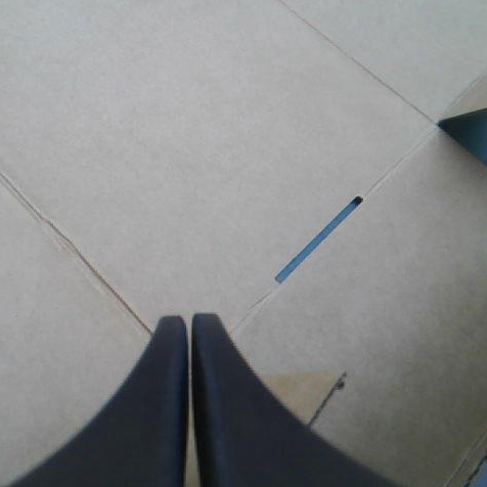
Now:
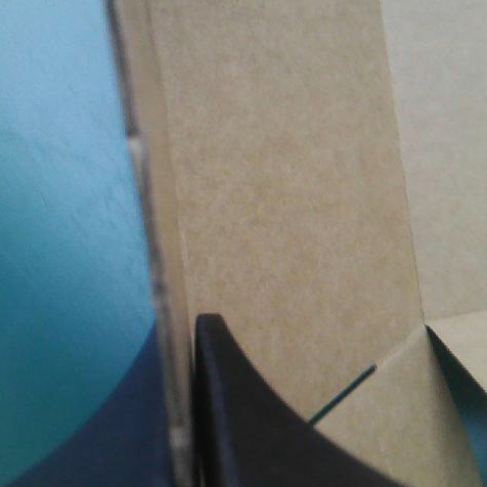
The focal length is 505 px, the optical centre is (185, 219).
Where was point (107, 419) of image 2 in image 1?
on the gripper
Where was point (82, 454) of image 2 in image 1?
on the gripper
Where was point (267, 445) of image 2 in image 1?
on the gripper
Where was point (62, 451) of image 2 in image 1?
on the gripper
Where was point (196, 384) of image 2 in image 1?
on the gripper
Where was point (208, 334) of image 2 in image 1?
on the gripper
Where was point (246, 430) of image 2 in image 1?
on the gripper
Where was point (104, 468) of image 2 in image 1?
on the gripper
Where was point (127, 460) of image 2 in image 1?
on the gripper
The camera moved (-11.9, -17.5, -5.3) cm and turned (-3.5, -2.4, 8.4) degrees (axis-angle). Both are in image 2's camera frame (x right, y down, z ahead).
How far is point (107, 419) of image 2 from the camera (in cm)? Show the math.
Match in image 1: it moves with the camera, so can't triangulate
Estimated depth: about 7.6 cm
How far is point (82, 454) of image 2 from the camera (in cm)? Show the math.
Match in image 1: it moves with the camera, so can't triangulate
Estimated depth: about 6.6 cm
